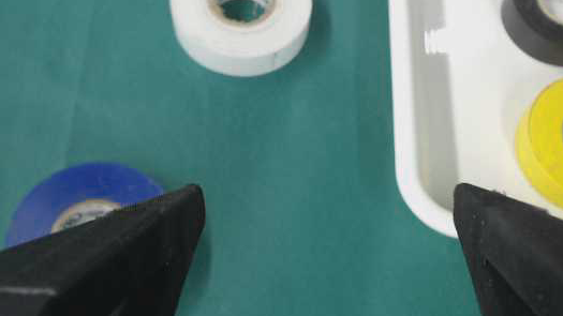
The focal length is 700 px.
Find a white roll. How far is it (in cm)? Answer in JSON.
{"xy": [232, 45], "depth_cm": 36.0}
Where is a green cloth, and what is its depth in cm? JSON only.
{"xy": [323, 297], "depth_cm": 32.7}
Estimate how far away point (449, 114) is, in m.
0.377
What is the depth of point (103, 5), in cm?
38.0
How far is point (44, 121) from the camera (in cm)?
34.6
